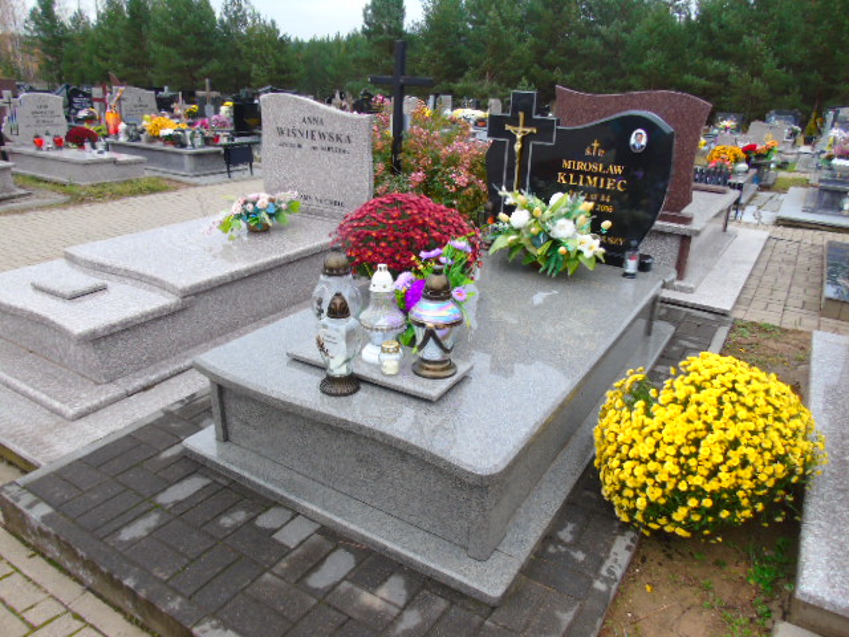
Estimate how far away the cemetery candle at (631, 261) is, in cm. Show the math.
Endpoints: (633, 240), (630, 278)
True size ≈ 21.5 cm
Size in pixels = √((633 − 630)² + (278 − 240)²) = 38 px
Focal length ≈ 610 px
Depth = focal length × true size ÷ size in pixels = 610 × 21.5 ÷ 38 = 345.1 cm
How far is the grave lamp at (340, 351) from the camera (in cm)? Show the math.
Endpoints: (338, 292), (337, 397)
True size ≈ 36.1 cm
Size in pixels = √((338 − 337)² + (397 − 292)²) = 105 px
Depth = focal length × true size ÷ size in pixels = 610 × 36.1 ÷ 105 = 209.7 cm
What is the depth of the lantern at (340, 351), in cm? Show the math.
Endpoints: (338, 292), (337, 397)
True size ≈ 36.1 cm
Size in pixels = √((338 − 337)² + (397 − 292)²) = 105 px
Depth = focal length × true size ÷ size in pixels = 610 × 36.1 ÷ 105 = 209.7 cm
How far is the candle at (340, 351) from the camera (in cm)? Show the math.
Endpoints: (338, 292), (338, 397)
True size ≈ 36.1 cm
Size in pixels = 397 − 292 = 105 px
Depth = focal length × true size ÷ size in pixels = 610 × 36.1 ÷ 105 = 209.7 cm
